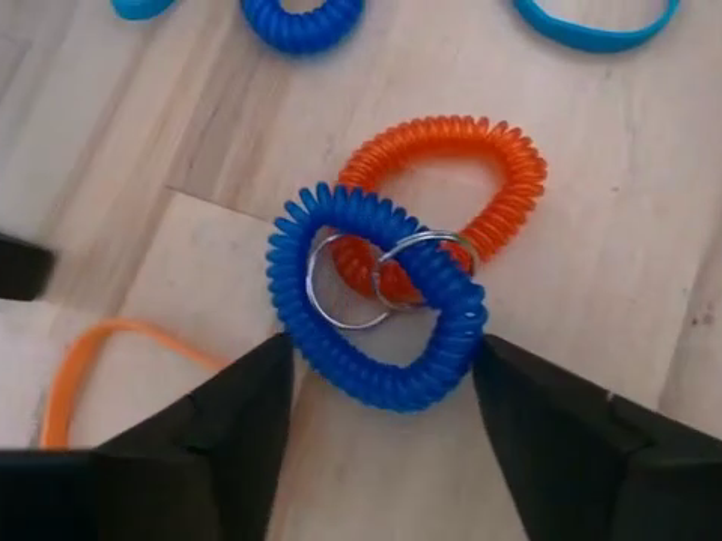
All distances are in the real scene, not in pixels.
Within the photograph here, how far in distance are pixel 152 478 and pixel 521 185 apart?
0.102 meters

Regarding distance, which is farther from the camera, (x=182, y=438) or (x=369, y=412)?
(x=369, y=412)

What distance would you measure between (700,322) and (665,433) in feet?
0.208

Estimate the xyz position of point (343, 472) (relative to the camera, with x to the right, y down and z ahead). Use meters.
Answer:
(-0.004, 0.049, 0.117)

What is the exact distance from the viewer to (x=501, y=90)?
13.0 cm

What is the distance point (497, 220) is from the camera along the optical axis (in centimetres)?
11.8

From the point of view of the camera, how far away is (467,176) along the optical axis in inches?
4.97

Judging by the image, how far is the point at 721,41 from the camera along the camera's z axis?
125 mm

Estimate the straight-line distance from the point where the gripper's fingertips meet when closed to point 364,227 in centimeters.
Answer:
3.0

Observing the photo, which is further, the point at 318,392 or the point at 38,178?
the point at 38,178

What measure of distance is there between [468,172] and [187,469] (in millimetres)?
99

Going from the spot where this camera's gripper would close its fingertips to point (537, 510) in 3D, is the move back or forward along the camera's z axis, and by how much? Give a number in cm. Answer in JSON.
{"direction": "back", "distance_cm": 2.9}

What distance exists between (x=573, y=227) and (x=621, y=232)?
0.011m

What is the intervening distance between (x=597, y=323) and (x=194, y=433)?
0.311 ft

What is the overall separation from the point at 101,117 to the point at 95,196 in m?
0.025

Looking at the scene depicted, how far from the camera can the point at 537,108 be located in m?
0.128

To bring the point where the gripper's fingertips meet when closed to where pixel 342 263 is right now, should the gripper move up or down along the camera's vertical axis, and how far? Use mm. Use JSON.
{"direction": "up", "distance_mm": 22}

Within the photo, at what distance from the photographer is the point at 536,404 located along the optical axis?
79 mm

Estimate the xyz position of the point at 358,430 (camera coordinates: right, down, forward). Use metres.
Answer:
(-0.001, 0.039, 0.119)

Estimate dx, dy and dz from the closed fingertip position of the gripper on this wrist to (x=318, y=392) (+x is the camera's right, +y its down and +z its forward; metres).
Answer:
(-0.017, 0.011, 0.012)

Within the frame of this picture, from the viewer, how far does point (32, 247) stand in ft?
0.422

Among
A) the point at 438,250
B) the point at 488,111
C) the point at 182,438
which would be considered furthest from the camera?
the point at 488,111

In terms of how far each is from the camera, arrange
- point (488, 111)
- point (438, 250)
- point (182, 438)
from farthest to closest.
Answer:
point (488, 111)
point (438, 250)
point (182, 438)

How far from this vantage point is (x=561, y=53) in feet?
0.424

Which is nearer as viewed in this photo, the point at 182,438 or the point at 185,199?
the point at 182,438

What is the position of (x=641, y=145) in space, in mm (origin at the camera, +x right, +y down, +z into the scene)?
(69, -31, 123)

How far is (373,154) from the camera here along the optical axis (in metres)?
0.124
